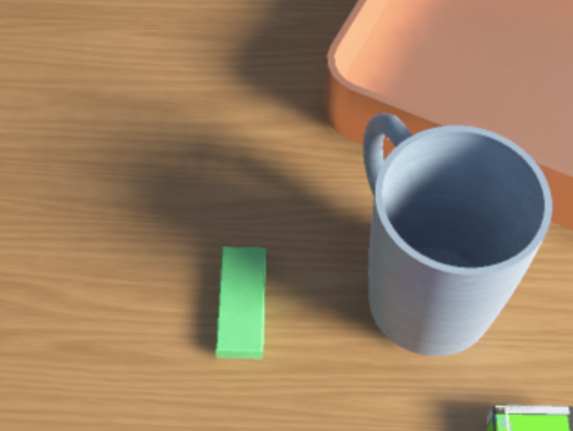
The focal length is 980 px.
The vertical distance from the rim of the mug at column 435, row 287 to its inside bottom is 96 millimetres.
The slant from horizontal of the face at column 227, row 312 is 1 deg.
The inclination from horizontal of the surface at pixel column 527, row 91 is 0 deg.
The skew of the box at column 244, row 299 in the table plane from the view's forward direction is 0 deg.
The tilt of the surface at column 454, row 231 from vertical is 5 deg.
